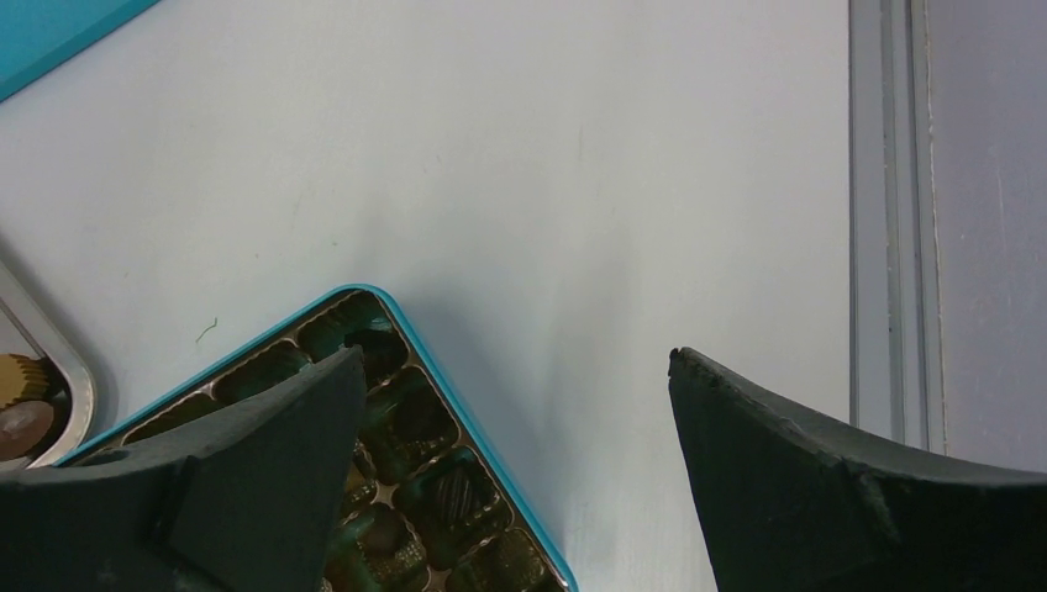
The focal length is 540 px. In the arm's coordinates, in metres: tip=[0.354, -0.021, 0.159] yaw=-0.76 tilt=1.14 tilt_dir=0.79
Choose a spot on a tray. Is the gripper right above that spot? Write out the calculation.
Tray: pixel (437, 530)
Spot straight below the gripper: (504, 396)
Gap right in the picture: about -0.031 m
Gap up in the picture: about -0.064 m
Picture right, in the arm's axes = (cos(yaw), sin(yaw)) = (cos(-0.76), sin(-0.76)) = (0.725, -0.689)
Picture up, in the arm's axes = (-sin(yaw), cos(yaw)) = (0.689, 0.725)
Move = gap right * picture right + gap up * picture up = -0.031 * (0.725, -0.689) + (-0.064) * (0.689, 0.725) = (-0.067, -0.025) m
Target = tip + move = (0.354, -0.021) + (-0.067, -0.025) = (0.287, -0.046) m
Distance to move = sqrt((-0.067)^2 + (-0.025)^2) = 0.072 m
Lined up (within 0.02 m)? 0.072 >= 0.02, so no
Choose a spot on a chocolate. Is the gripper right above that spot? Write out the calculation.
Chocolate: pixel (27, 418)
Spot straight below the gripper: (504, 396)
Gap right in the picture: about -0.239 m
Gap up in the picture: about -0.014 m
Picture right, in the arm's axes = (cos(yaw), sin(yaw)) = (cos(-0.76), sin(-0.76)) = (0.725, -0.689)
Picture up, in the arm's axes = (-sin(yaw), cos(yaw)) = (0.689, 0.725)
Move = gap right * picture right + gap up * picture up = -0.239 * (0.725, -0.689) + (-0.014) * (0.689, 0.725) = (-0.183, 0.155) m
Target = tip + move = (0.354, -0.021) + (-0.183, 0.155) = (0.171, 0.134) m
Distance to move = sqrt((-0.183)^2 + 0.155^2) = 0.240 m
Lined up (within 0.02 m)? 0.240 >= 0.02, so no
